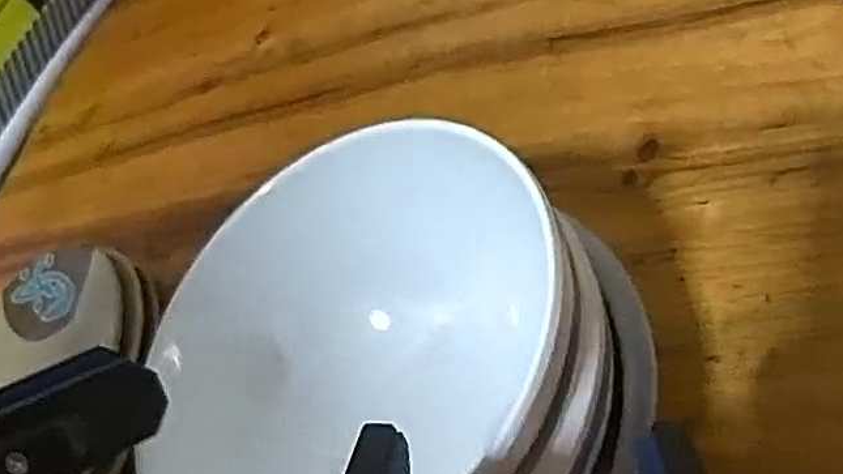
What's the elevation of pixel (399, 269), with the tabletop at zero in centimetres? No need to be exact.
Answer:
approx. 5cm
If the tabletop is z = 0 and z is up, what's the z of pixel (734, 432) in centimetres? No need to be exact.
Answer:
approx. 0cm
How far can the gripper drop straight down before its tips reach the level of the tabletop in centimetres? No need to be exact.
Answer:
approx. 7cm
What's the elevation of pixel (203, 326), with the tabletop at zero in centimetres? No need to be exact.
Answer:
approx. 7cm
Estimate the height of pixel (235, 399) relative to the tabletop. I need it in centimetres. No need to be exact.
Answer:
approx. 6cm
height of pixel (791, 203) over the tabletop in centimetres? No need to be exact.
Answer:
approx. 0cm
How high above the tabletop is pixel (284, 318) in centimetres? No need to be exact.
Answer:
approx. 6cm
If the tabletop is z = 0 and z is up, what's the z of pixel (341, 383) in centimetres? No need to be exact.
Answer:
approx. 4cm
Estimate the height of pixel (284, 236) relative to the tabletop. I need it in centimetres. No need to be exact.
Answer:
approx. 7cm
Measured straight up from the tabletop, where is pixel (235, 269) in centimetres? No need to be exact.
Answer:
approx. 7cm
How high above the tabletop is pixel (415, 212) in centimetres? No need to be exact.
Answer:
approx. 6cm
